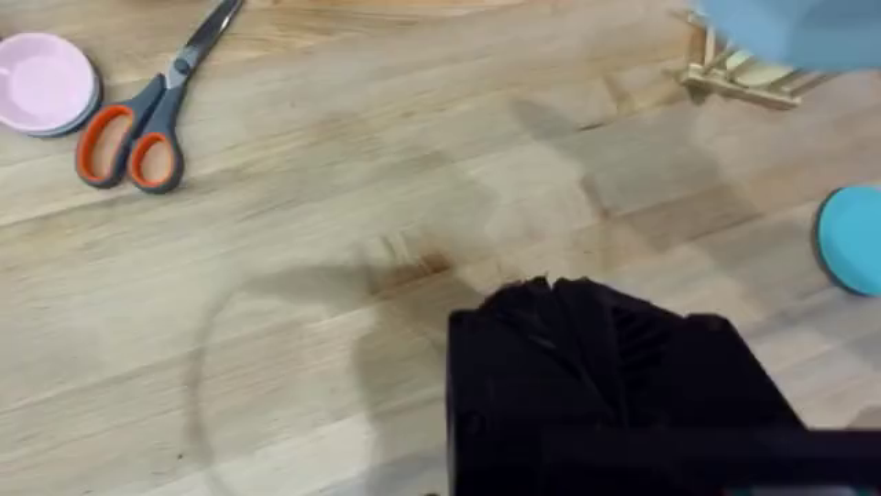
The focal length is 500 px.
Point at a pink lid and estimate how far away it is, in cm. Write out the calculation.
Position in the image: (44, 83)
Edges: (51, 33), (51, 137)
Size in pixels = 137 - 33 = 104 px
Actual size ≈ 8.2 cm
Depth = focal length · actual size / size in pixels = 500 · 8.2 / 104 = 39.4 cm
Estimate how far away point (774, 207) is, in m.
0.508
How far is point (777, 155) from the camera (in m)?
0.517
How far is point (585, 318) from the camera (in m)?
0.168
